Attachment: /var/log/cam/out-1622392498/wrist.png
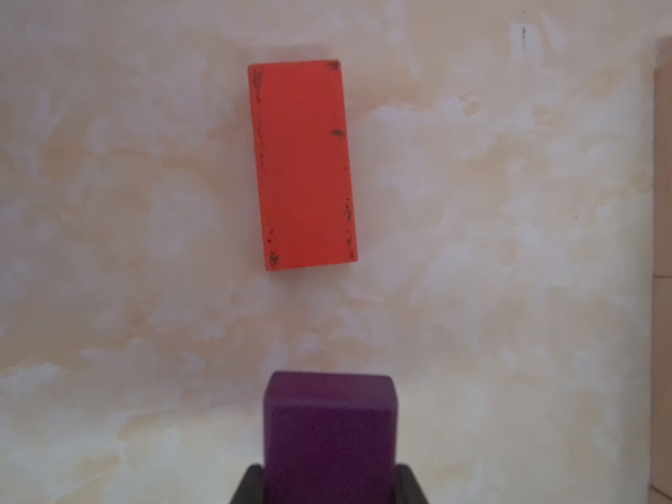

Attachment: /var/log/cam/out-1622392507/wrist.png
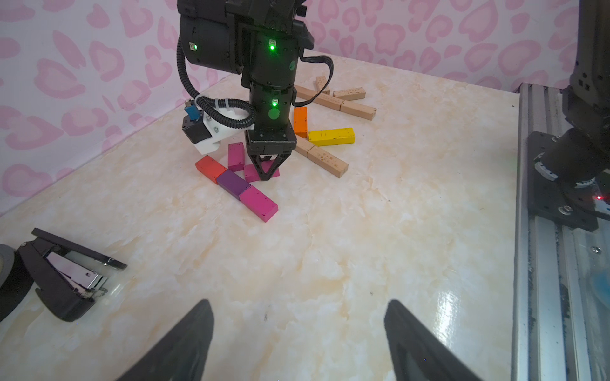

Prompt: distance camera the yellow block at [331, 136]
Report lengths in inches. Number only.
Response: 16.6

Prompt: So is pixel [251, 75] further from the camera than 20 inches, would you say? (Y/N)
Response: N

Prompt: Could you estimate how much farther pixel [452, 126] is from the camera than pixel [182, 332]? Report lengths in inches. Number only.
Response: 14.6

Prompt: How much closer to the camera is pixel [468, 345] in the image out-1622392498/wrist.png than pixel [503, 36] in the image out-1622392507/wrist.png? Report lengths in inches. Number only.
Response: 14.3

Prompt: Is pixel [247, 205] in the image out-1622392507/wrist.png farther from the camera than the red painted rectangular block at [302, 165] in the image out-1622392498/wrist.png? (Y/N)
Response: Y

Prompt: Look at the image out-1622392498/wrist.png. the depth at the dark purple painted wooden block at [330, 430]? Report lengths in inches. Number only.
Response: 3.2

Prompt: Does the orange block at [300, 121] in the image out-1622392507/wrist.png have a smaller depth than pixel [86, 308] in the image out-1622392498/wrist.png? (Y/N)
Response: N

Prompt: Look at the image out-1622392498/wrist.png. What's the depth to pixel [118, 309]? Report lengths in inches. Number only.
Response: 5.0

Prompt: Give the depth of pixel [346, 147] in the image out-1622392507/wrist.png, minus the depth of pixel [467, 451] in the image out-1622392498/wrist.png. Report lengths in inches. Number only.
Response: 11.1

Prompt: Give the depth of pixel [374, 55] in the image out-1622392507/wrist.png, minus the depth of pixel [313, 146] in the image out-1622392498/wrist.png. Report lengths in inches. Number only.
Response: 22.0

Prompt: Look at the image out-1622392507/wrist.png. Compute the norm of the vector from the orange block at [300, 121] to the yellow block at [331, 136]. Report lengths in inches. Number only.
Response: 3.2

